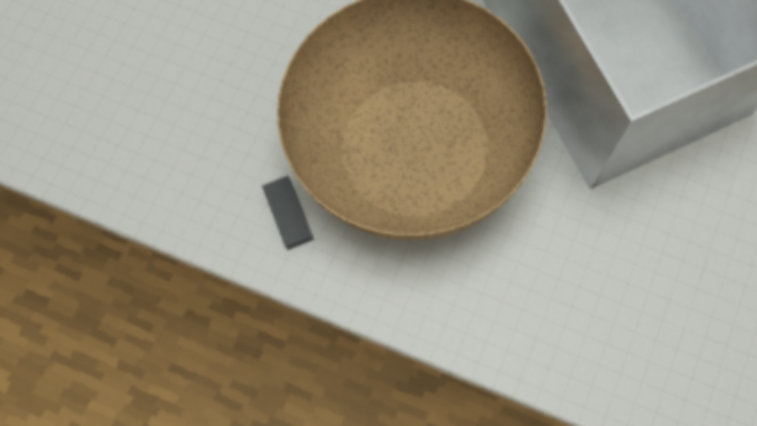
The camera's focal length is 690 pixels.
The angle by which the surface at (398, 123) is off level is 0°.
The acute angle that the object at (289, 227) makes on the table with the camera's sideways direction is 68°.
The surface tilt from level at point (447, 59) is 52°.
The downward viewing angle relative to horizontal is 71°.
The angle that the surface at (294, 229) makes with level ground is 1°.
